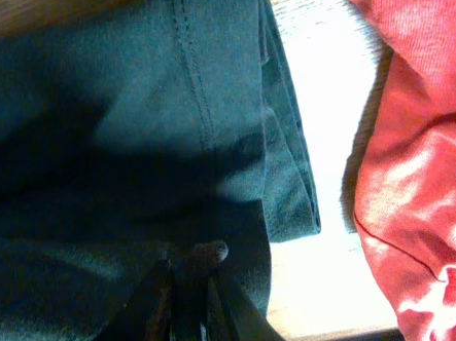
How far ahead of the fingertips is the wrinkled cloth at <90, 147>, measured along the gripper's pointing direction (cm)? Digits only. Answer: 6.5
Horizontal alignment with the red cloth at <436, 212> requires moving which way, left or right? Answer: right
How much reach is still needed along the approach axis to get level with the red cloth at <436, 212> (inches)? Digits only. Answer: 2.0
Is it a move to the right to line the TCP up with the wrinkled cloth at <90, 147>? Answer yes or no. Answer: No
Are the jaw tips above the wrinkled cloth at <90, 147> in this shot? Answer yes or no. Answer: No
